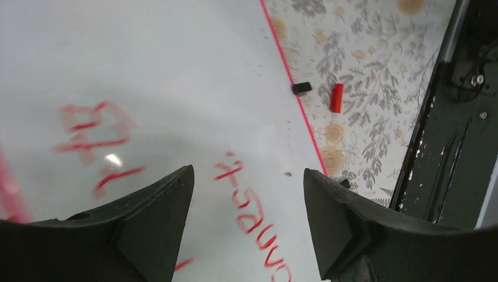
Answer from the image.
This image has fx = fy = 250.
fingertip plane to the black base rail at (452,147):
15.7 cm.
remaining stroke from the jaw tips to the cap at (336,97):
20.4 cm.
the board at (177,70) z distance from camera:
22.2 cm.
